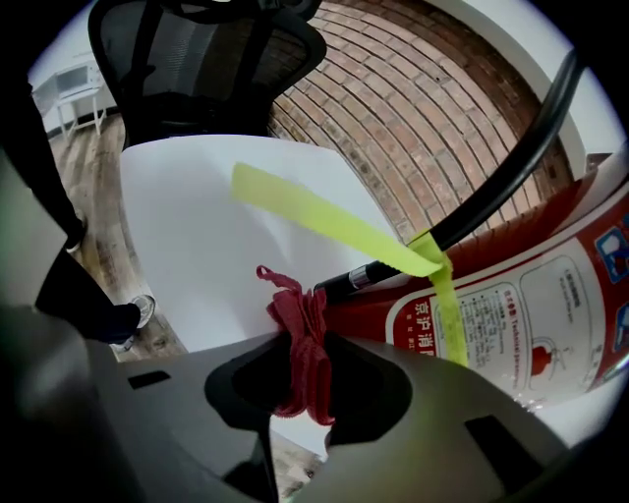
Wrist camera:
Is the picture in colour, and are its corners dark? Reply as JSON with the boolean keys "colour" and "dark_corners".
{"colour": true, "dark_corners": true}
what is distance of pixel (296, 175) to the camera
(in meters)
approx. 0.273 meters
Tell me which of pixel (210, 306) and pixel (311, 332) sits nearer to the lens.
pixel (311, 332)
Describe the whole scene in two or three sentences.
A gripper holds a bunched dark red cloth above a white surface, beside a red cylinder with a printed label, a black hose and a yellow-green strip tied around it. Behind them are a black mesh-backed chair and a brick-patterned surface. At the left, a person in dark clothing stands on a wood-look floor.
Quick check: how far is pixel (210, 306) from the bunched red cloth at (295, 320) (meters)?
approx. 0.087 meters
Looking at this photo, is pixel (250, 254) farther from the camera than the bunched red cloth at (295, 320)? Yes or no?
yes
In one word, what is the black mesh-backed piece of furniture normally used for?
Sitting
